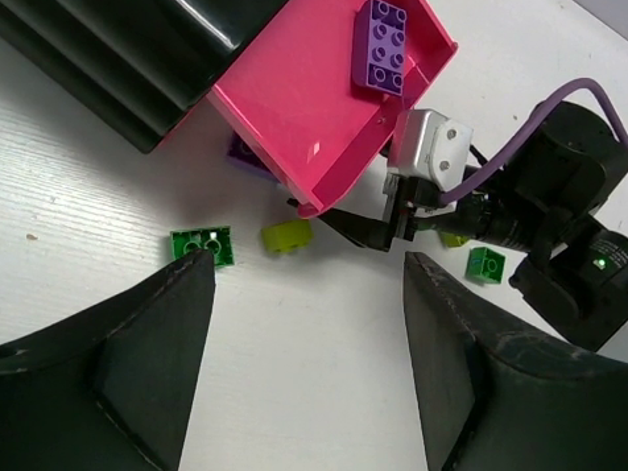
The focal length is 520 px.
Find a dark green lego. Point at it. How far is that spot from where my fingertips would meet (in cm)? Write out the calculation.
Where the fingertips would meet: at (306, 262), depth ≈ 14.9 cm
Dark green lego: at (486, 264), depth ≈ 54.8 cm
Ahead = object depth - fingertip depth = 54.8 - 14.9 = 39.9 cm
Right of the fingertips ≈ 17.6 cm
Down from the fingertips ≈ 4.7 cm
Total distance = √(ahead² + right² + down²) = √(39.9² + 17.6² + 4.7²) = 43.9 cm
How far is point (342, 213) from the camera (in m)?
0.410
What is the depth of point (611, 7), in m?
0.724
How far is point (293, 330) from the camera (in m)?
0.453
